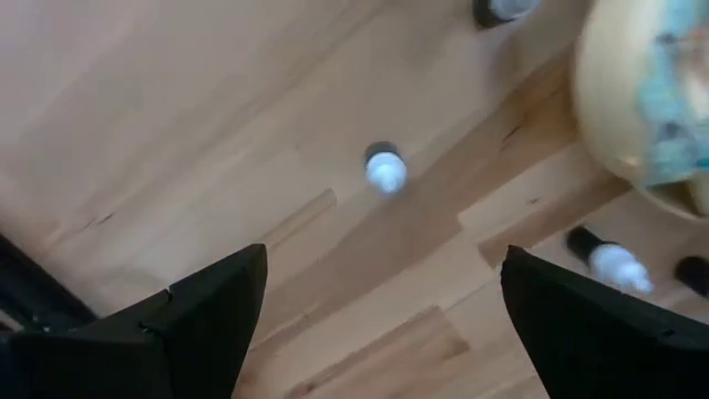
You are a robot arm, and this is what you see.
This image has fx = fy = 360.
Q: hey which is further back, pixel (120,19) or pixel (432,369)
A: Pixel (432,369).
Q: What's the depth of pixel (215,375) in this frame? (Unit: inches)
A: 3.0 inches.
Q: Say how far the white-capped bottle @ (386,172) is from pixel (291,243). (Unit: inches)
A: 3.2 inches.
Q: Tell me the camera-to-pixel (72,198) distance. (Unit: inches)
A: 7.6 inches.
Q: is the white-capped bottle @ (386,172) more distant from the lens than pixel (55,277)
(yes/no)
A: No.
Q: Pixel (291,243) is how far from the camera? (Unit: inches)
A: 8.1 inches.
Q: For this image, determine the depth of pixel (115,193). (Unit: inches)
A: 7.6 inches.
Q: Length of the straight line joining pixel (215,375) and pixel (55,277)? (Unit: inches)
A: 8.0 inches.
